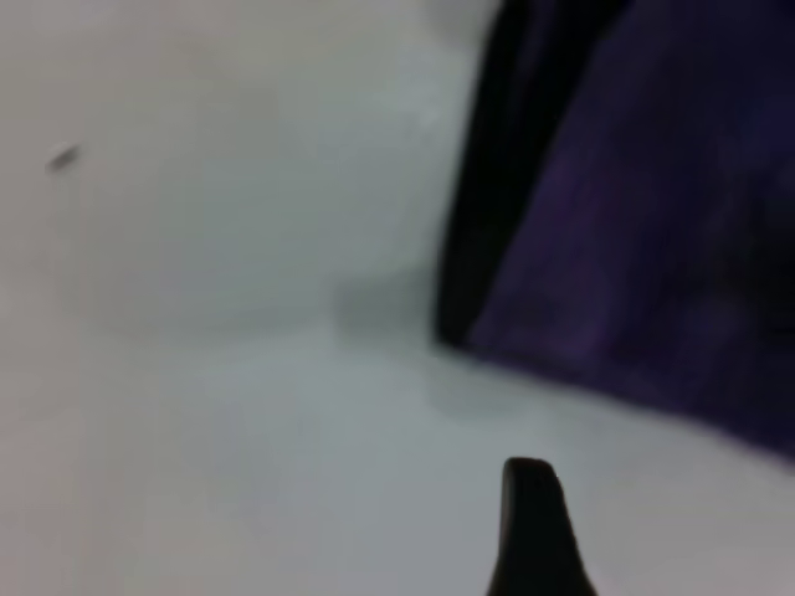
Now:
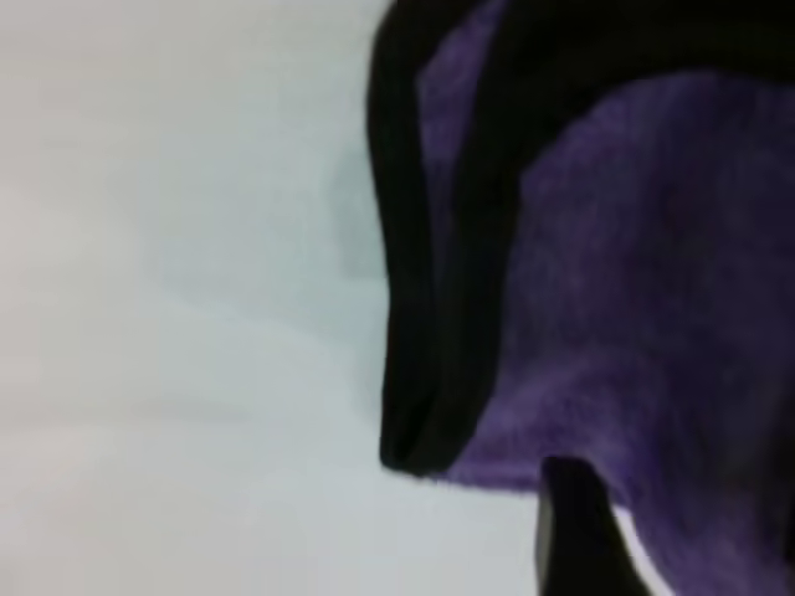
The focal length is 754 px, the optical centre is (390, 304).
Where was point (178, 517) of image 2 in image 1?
[307, 482]
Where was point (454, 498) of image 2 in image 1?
[567, 441]
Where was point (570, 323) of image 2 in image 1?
[694, 207]
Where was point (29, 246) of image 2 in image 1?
[277, 171]
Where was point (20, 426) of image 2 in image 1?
[195, 368]
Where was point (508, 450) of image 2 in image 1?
[647, 320]
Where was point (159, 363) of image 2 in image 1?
[345, 290]
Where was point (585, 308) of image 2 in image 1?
[705, 195]
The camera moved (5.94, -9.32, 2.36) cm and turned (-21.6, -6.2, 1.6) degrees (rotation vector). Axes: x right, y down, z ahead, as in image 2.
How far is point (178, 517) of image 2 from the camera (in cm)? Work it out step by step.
In image 1: (307, 482)
Lens distortion: small
With the camera's turn undone = (307, 482) rotated by (21.6, 6.2, -1.6) degrees = (391, 194)
Parallax in y = 194 − 517 = -323 px
Pixels from centre = 194 − 304 = -110 px
Depth = (focal length × move down − pixels from centre × move ahead) / parallax = (754 × (-9.32) − (-110) × 2.36) / (-323) = (-7027.28 − (-259.6)) / (-323) = -6767.68 / (-323) = 21.0 cm
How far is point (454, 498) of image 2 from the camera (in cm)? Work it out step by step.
In image 1: (567, 441)
Lens distortion: small
With the camera's turn undone = (567, 441) rotated by (21.6, 6.2, -1.6) degrees = (657, 146)
Parallax in y = 146 − 498 = -352 px
Pixels from centre = 146 − 304 = -158 px
Depth = (focal length × move down − pixels from centre × move ahead) / parallax = (754 × (-9.32) − (-158) × 2.36) / (-352) = (-7027.28 − (-372.88)) / (-352) = -6654.4 / (-352) = 18.9 cm
